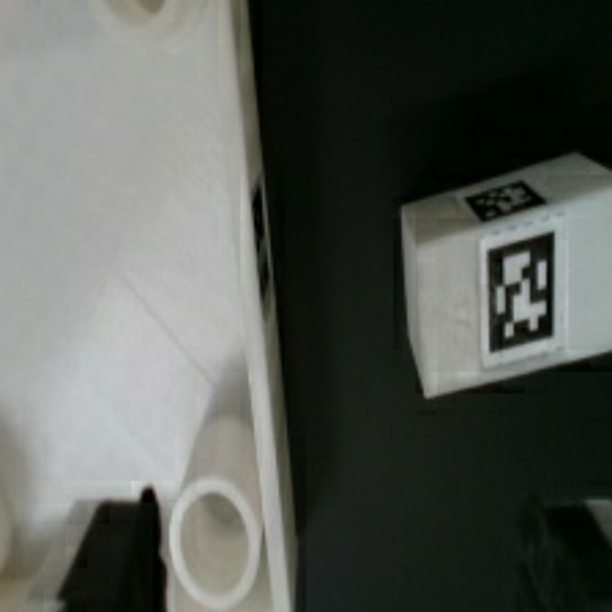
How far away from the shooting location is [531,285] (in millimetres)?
134

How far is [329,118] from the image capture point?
0.504ft

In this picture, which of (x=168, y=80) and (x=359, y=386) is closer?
(x=168, y=80)

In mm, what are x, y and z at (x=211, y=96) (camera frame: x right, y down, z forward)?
(-35, -40, 152)

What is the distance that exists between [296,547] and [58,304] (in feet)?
0.366

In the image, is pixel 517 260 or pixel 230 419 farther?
pixel 230 419

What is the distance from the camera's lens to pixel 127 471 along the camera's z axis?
185mm

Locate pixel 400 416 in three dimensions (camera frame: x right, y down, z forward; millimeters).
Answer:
(37, 27, 177)

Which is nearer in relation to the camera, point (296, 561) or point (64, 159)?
point (64, 159)

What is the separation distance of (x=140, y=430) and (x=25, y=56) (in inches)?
3.49

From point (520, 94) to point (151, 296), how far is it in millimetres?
142

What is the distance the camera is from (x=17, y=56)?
0.493 feet

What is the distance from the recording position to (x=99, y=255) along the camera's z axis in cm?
16.5

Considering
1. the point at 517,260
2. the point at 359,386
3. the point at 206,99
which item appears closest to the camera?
the point at 517,260

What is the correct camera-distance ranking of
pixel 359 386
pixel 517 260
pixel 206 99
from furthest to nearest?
pixel 359 386
pixel 206 99
pixel 517 260

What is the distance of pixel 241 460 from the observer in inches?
6.27

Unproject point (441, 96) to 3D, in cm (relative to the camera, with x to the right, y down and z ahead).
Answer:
(4.6, -4.0, 15.2)

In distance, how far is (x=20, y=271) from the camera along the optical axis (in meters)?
0.167

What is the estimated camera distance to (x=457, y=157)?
156mm

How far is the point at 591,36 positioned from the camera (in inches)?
5.77

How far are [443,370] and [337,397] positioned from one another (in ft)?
0.163

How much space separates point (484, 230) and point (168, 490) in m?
0.140
